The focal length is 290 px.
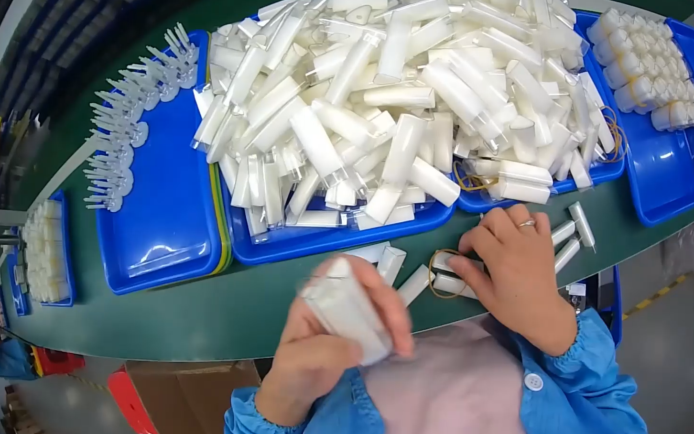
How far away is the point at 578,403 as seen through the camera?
186 millimetres

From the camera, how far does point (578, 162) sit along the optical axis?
0.244 meters

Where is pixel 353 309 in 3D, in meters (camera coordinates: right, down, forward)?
(0.003, 0.056, 0.175)

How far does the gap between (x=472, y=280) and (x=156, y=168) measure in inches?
15.92

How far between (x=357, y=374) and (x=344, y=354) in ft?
0.412

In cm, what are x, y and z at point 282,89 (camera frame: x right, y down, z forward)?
(-6.0, -11.1, 23.8)

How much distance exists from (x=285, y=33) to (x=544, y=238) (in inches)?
12.31

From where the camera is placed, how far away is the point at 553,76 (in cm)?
21.1

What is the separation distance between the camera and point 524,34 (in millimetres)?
193

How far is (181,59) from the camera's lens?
313 mm

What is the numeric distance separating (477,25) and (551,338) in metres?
0.295

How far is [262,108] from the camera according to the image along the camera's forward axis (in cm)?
24.8

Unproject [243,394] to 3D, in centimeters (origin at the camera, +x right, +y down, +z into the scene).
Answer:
(-12.6, 19.8, 27.6)

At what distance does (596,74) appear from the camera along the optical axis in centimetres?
24.5

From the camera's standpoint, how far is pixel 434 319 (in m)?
0.299

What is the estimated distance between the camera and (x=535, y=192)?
24.2cm

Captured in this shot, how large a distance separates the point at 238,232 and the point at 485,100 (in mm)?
281

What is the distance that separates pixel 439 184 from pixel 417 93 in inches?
3.19
